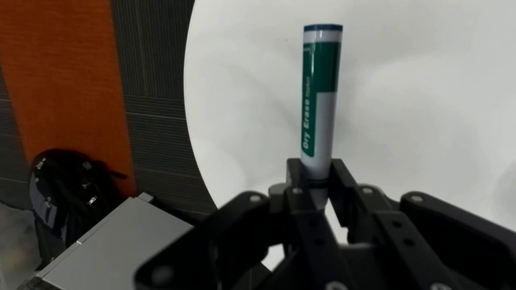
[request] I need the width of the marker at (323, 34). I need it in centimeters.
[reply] 1.6
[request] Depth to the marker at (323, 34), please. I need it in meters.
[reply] 0.131
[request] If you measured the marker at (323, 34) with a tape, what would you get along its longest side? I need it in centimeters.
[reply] 7.9
